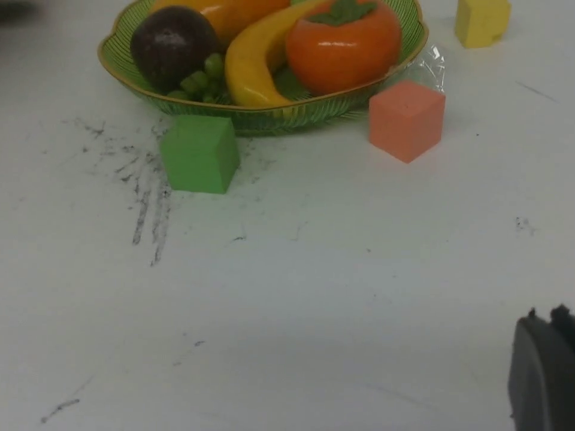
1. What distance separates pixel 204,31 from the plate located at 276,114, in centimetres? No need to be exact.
Approximately 9 centimetres.
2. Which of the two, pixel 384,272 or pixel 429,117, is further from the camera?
That's pixel 429,117.
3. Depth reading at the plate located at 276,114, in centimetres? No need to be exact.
Its depth is about 36 centimetres.
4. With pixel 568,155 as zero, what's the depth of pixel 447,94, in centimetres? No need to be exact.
7 centimetres more distance.
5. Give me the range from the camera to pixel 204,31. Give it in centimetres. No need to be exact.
41 centimetres.
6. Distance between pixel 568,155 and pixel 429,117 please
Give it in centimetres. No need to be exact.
Estimated: 10 centimetres.
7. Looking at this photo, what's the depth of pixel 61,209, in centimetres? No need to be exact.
35 centimetres or so.
